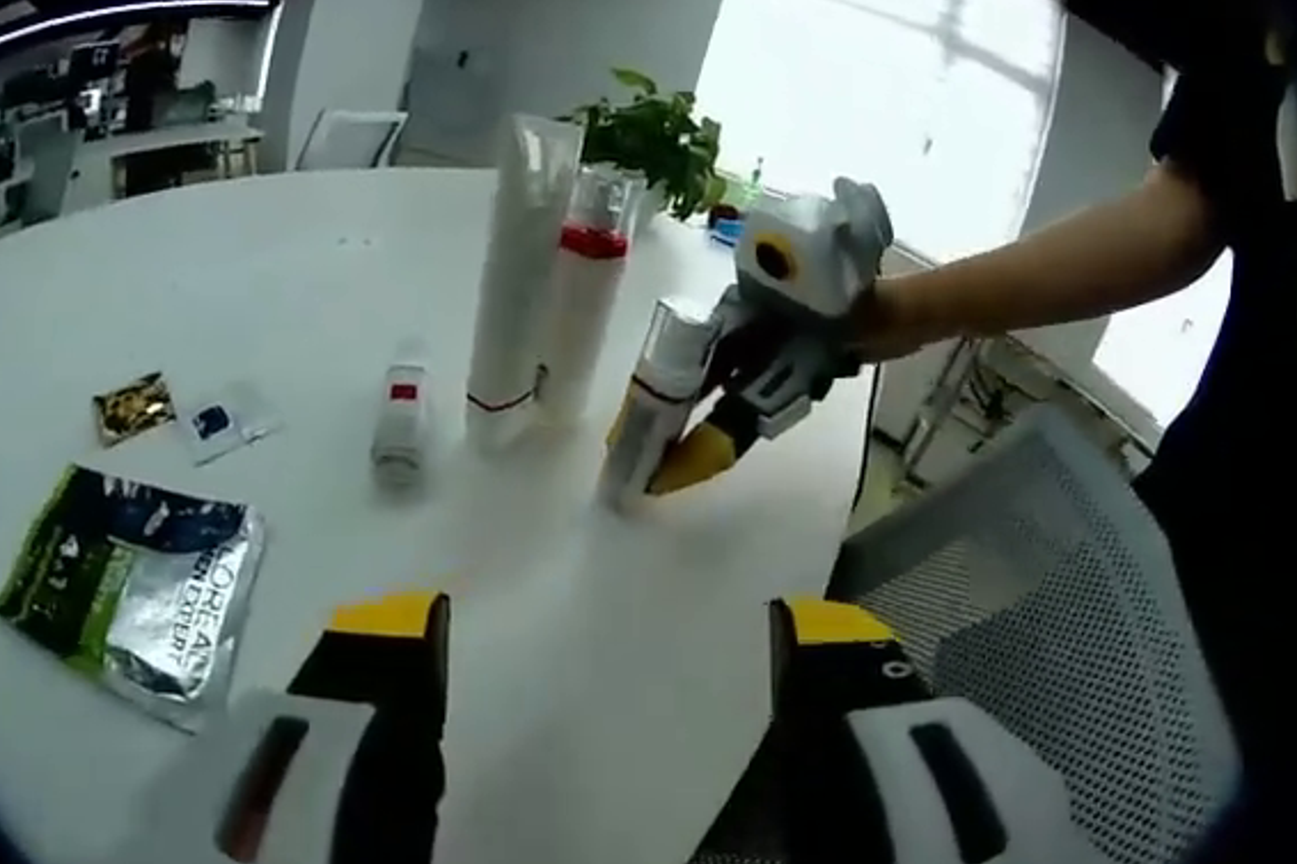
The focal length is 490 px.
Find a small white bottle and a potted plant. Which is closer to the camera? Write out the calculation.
Small white bottle: at (681, 338), depth ≈ 21.0 cm
Potted plant: at (651, 134), depth ≈ 87.7 cm
Comparison: 21.0 < 87.7
Closer to the camera: small white bottle
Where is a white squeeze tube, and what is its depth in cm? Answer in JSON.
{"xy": [539, 154], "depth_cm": 20.4}
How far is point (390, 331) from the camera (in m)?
0.37
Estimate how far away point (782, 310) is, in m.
0.27
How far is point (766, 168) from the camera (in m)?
2.22
